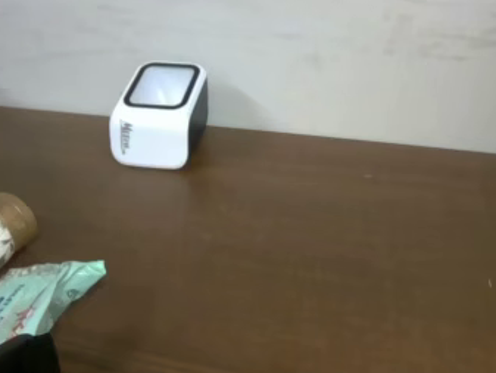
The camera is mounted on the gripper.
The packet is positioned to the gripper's left.
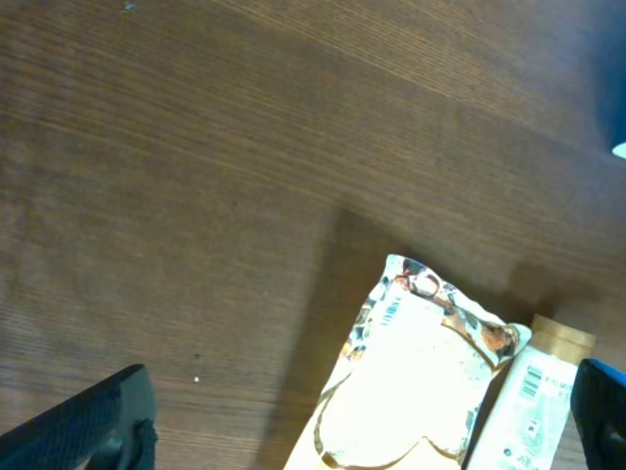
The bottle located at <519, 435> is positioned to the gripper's right.
